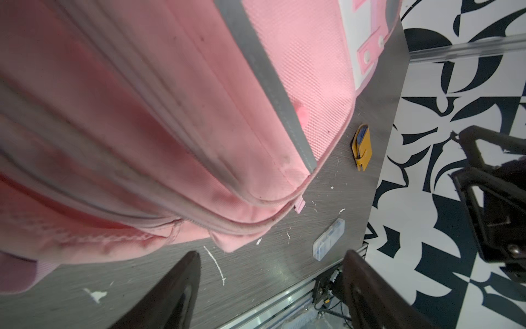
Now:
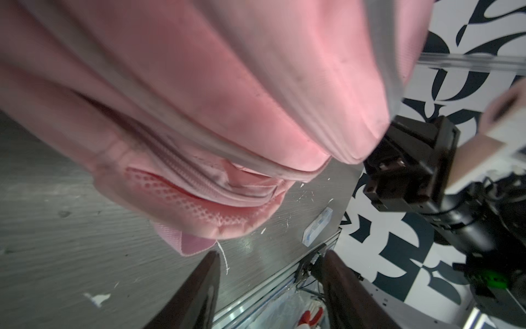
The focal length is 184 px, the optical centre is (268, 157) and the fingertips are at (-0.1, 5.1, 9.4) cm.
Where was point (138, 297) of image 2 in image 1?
[132, 298]
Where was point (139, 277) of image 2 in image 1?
[131, 279]
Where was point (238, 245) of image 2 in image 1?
[232, 255]
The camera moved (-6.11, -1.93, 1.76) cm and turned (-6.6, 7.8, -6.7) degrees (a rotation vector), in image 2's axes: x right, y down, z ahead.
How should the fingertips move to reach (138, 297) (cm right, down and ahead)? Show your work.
In image 1: (132, 298)
Lens distortion: small
Without the rotation = (132, 298) rotated by (6.6, -7.8, 6.7) degrees = (86, 263)
Shift in x = 86 - 138 = -52 px
Pixels from centre = 86 - 268 = -182 px
Depth = (focal length * move right - pixels from centre * move ahead) / shift = (184 * (-6.11) - (-182) * 1.76) / (-52) = (-1124.24 - (-320.32)) / (-52) = -803.92 / (-52) = 15.5 cm
Right of the camera: about -11.1 cm
Down from the camera: about 11.1 cm
From the fingertips = (right, down, depth) - fingertips = (-11.1, 11.1, 15.5) - (-0.1, 5.1, 9.4) = (-11.0, 6.0, 6.1) cm
Between the fingers? no
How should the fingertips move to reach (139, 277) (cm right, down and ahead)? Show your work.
In image 1: (131, 279)
Lens distortion: small
Without the rotation = (131, 279) rotated by (6.6, -7.8, 6.7) degrees = (85, 244)
Shift in x = 85 - 139 = -54 px
Pixels from centre = 85 - 268 = -183 px
Depth = (focal length * move right - pixels from centre * move ahead) / shift = (184 * (-6.11) - (-183) * 1.76) / (-54) = (-1124.24 - (-322.08)) / (-54) = -802.16 / (-54) = 14.9 cm
Right of the camera: about -10.6 cm
Down from the camera: about 9.2 cm
From the fingertips = (right, down, depth) - fingertips = (-10.6, 9.2, 14.9) - (-0.1, 5.1, 9.4) = (-10.5, 4.1, 5.5) cm
Between the fingers? no
